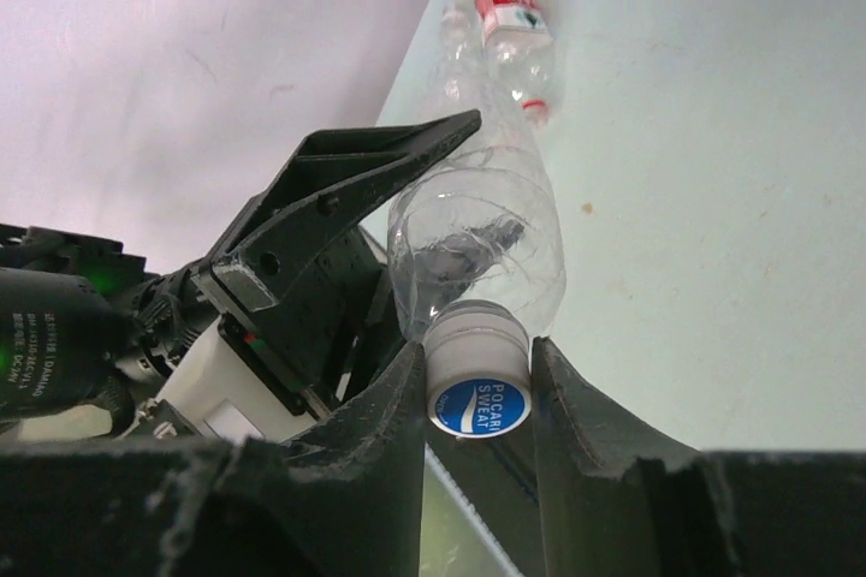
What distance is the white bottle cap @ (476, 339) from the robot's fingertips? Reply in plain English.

Straight-line range from the fingertips to the white bottle cap @ (476, 339): 1.3 cm.

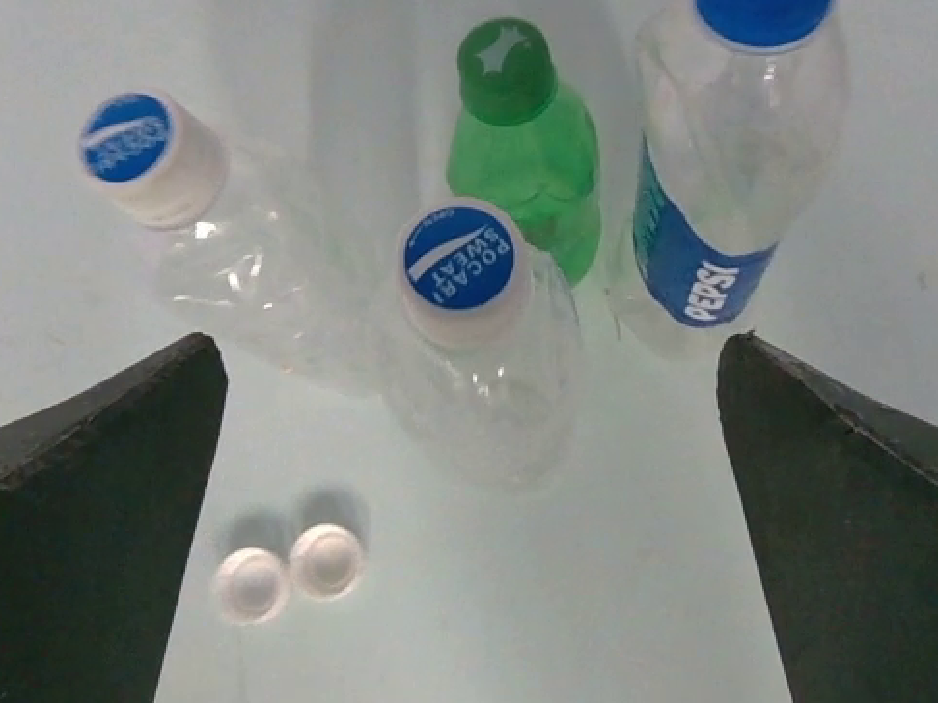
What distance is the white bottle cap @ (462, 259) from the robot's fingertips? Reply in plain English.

Straight-line range from the fingertips to the white bottle cap @ (462, 259): 4.9 cm.

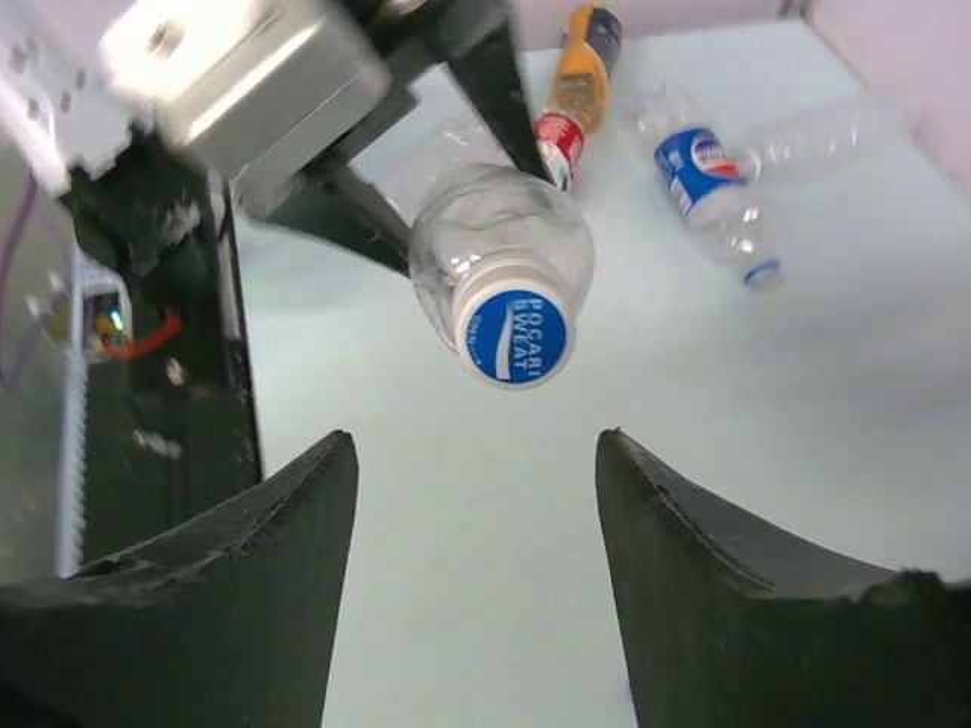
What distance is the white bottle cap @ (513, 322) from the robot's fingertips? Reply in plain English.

Straight-line range from the fingertips to the white bottle cap @ (513, 322): 3.0 cm.

